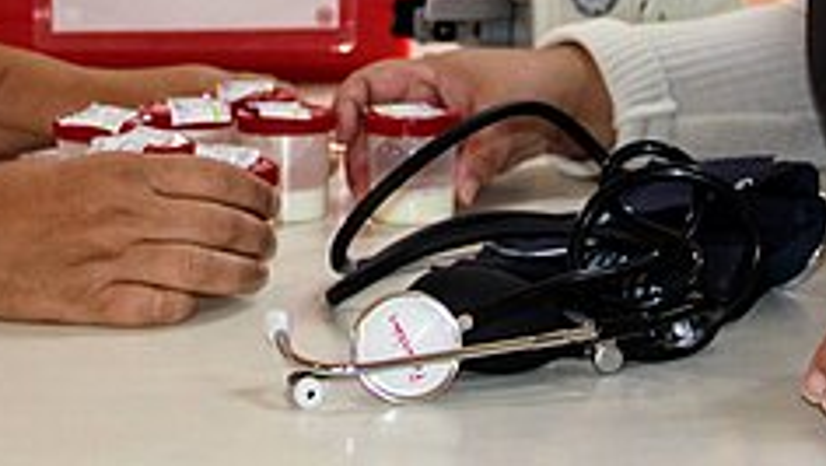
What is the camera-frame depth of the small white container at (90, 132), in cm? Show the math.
Opposite edges: (53, 149), (138, 112)
Actual span across the line of sight: about 5.9 cm
Span in the image = sqrt((138 - 53)^2 + (149 - 112)^2) = 93 px
Focal length: about 2380 px
Distance = focal length * actual span / span in the image = 2380 * 5.9 / 93 = 151.0 cm
